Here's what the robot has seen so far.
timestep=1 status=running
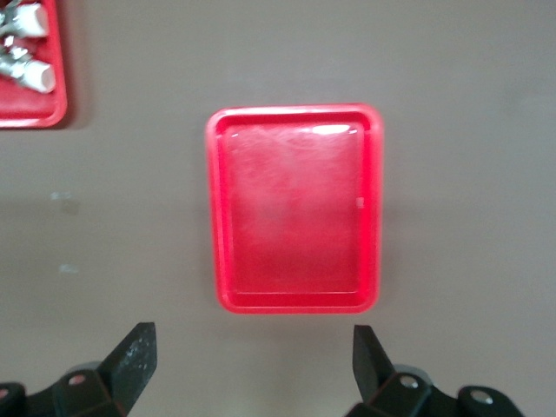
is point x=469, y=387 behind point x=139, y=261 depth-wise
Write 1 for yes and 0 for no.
0
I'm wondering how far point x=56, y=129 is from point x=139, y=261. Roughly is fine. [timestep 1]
261 millimetres
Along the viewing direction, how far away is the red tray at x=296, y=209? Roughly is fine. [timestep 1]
555 millimetres
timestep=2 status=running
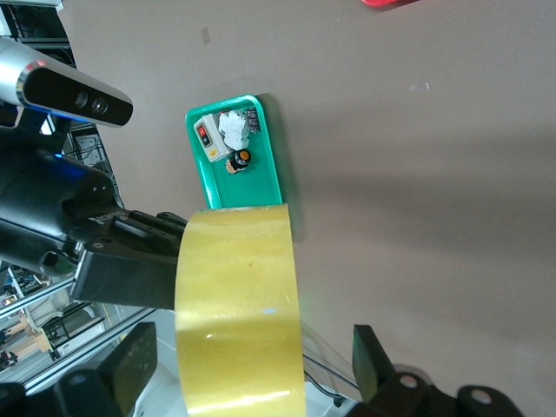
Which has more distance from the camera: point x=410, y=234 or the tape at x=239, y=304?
Point x=410, y=234
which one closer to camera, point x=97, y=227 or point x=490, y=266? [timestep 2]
Point x=97, y=227
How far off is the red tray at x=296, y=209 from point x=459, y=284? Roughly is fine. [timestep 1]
303 millimetres
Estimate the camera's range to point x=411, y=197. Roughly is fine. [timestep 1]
544 millimetres
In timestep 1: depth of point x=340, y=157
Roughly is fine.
538 millimetres
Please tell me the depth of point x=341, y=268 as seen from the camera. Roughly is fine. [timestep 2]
725 millimetres
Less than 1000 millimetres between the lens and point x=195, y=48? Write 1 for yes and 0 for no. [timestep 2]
1
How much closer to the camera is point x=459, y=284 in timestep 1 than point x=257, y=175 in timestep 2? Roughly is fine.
207 millimetres
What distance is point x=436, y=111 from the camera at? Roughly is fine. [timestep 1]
519 millimetres
